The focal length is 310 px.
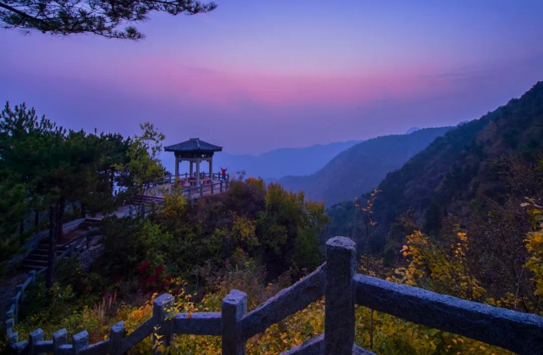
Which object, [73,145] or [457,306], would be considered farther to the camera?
[73,145]

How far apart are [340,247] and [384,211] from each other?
145 feet

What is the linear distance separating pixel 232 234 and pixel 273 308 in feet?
50.0

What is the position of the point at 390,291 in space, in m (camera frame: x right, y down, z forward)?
(0.66, 0.63, 1.70)

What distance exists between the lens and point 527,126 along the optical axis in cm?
2969

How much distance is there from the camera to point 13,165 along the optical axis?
10.4 m

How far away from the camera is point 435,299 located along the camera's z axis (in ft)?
5.16

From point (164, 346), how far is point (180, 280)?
30.2ft

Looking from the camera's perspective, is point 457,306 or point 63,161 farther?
point 63,161

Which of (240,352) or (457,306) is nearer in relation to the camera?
(457,306)

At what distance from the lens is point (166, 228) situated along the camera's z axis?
16.5m

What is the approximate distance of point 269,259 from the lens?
20.0 metres

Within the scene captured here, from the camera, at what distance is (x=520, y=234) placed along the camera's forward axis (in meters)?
4.48

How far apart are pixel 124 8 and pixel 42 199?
575cm

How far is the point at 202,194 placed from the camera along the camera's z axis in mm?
21219

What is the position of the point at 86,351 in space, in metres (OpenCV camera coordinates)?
(-2.30, 2.16, 3.83)

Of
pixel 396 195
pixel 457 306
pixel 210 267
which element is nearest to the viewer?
pixel 457 306

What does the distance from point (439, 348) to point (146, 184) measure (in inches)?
747

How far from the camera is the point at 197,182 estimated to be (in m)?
23.2

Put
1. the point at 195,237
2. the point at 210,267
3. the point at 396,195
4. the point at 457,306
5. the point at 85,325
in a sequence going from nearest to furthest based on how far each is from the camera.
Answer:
the point at 457,306 < the point at 85,325 < the point at 210,267 < the point at 195,237 < the point at 396,195

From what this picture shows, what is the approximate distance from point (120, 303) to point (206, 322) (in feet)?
28.7

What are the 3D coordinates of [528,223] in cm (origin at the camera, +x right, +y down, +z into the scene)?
(381, 68, 457)

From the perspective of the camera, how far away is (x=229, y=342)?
2.47m
